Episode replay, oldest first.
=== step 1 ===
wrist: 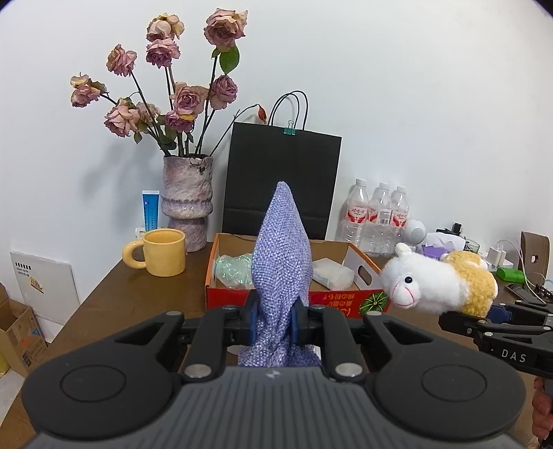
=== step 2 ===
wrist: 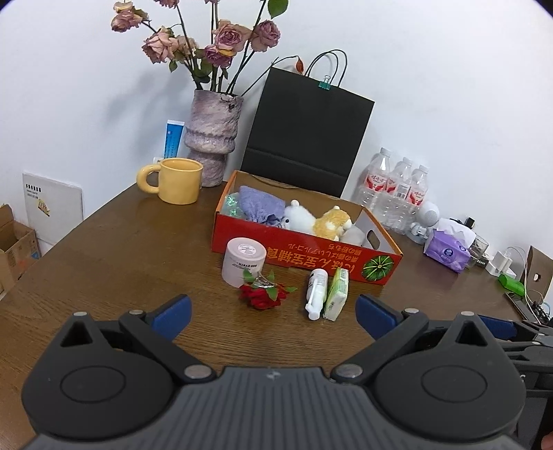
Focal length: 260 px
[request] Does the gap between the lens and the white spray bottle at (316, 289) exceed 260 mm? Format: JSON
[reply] {"result": true}
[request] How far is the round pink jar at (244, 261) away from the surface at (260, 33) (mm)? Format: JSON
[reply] {"result_mm": 447}
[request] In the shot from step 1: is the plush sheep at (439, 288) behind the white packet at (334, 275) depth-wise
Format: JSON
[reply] {"result": false}
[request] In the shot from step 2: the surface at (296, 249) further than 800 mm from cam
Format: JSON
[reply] {"result": false}
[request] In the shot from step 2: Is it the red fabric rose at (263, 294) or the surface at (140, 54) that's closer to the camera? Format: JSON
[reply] {"result": "red fabric rose at (263, 294)"}
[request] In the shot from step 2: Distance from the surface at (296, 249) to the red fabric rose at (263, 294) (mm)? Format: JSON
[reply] {"result_mm": 120}
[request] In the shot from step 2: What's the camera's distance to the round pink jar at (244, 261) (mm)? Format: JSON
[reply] {"result_mm": 335}
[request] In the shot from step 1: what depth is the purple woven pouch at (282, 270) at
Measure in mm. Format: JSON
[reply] {"result_mm": 130}
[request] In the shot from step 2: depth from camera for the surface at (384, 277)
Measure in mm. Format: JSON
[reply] {"result_mm": 447}
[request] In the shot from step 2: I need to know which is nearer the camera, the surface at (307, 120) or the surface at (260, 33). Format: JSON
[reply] {"result": "surface at (260, 33)"}
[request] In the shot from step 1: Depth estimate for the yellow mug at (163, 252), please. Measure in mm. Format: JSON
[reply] {"result_mm": 492}
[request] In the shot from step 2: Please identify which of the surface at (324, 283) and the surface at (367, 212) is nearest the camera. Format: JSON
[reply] {"result": "surface at (324, 283)"}
